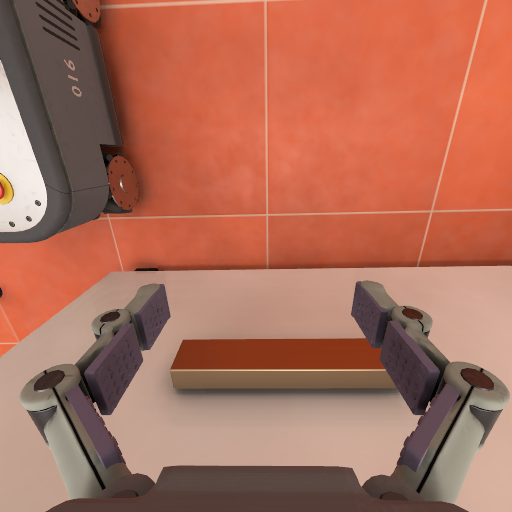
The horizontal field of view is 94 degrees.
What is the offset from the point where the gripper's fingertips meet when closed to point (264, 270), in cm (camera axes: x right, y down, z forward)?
(1.8, 1.0, 43.7)

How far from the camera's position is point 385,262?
2.080 ft

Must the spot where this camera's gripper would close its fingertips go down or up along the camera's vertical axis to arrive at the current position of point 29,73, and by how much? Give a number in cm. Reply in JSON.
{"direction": "up", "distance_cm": 24.7}

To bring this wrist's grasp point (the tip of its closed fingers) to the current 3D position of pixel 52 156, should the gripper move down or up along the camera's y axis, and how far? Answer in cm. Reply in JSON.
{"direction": "up", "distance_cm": 15.9}

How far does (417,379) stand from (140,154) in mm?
624

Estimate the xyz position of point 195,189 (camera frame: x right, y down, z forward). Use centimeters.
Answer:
(-14.5, -15.9, 57.1)

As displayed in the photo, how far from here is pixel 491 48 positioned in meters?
0.459

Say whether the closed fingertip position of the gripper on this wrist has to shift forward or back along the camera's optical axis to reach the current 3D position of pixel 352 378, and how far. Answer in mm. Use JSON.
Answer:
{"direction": "forward", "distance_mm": 129}

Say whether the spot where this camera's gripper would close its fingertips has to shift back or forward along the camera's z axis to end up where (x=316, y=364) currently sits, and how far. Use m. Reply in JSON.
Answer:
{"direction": "forward", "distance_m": 0.131}

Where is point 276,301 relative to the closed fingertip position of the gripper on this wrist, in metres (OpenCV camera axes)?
(0.037, 0.061, 0.313)

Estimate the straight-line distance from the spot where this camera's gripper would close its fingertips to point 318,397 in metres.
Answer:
0.201

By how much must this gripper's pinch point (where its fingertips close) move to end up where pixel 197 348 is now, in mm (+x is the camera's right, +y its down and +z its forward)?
(-75, 90, 159)

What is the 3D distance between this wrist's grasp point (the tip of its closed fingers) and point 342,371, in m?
0.186

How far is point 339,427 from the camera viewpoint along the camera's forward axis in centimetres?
24.0

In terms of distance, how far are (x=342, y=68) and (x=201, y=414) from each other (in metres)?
0.630

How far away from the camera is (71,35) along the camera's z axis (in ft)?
1.172

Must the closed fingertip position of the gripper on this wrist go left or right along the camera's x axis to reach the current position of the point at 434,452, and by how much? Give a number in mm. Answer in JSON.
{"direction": "right", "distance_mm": 40}

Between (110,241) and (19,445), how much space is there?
0.478 meters

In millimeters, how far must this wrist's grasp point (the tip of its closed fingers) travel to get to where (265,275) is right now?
414

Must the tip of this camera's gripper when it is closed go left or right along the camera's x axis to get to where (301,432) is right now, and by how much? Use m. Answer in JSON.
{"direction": "right", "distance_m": 0.043}
